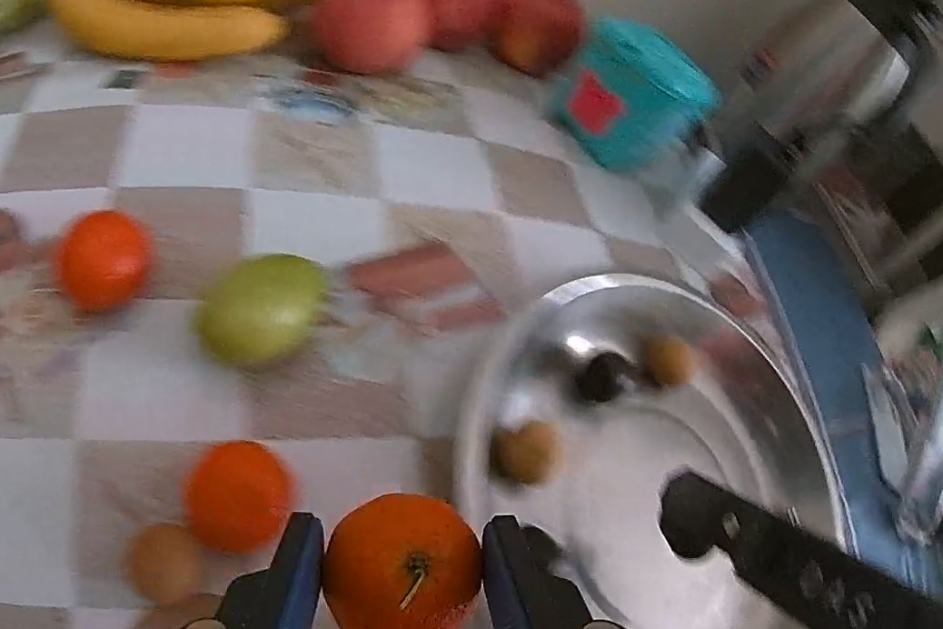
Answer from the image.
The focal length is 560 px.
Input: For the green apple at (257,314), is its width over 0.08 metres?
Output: no
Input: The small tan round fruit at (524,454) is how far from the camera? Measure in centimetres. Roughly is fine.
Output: Roughly 21 centimetres.
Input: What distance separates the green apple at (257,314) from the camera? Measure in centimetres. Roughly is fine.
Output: About 19 centimetres.
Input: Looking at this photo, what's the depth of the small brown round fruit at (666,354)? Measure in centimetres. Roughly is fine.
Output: It's roughly 26 centimetres from the lens.
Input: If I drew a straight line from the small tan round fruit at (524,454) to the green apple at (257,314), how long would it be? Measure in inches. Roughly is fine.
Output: Best guess: 4 inches.
